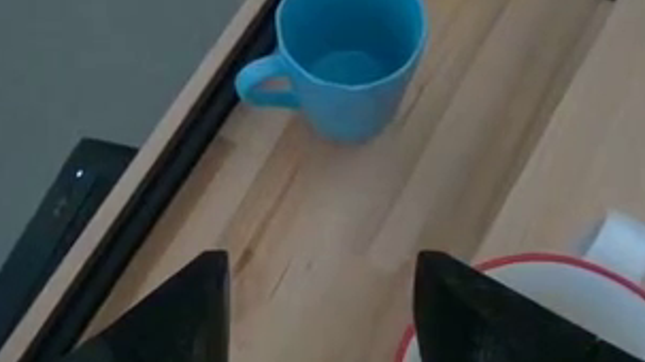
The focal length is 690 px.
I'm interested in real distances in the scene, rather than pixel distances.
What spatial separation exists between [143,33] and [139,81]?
0.124 meters

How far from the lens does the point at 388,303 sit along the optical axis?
1.459ft

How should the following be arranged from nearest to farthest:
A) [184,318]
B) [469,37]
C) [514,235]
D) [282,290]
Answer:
1. [184,318]
2. [514,235]
3. [282,290]
4. [469,37]

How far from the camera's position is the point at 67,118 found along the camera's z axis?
4.761 ft

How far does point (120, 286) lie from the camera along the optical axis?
0.452 m

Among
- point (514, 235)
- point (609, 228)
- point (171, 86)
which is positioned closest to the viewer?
point (609, 228)

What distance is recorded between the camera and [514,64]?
0.497 m

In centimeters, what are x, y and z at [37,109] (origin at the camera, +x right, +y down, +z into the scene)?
(-62.5, -15.6, 146.0)

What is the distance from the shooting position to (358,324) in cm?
44.1

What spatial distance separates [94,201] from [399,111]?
499mm

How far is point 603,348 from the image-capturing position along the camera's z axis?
0.076 metres

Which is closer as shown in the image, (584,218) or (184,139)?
(584,218)

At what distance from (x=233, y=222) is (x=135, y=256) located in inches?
2.75

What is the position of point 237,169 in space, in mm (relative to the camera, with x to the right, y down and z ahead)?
(-60, -8, 478)

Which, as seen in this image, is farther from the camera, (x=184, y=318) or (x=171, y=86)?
(x=171, y=86)

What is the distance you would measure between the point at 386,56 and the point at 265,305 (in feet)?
0.608

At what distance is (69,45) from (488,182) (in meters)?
1.285

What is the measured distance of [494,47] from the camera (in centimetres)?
50.2

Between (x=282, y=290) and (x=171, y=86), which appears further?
(x=171, y=86)

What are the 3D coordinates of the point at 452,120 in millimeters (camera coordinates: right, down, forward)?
(89, -42, 485)

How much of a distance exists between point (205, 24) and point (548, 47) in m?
1.132

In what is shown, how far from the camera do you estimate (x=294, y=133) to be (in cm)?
48.5

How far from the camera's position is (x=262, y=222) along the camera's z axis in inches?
18.30
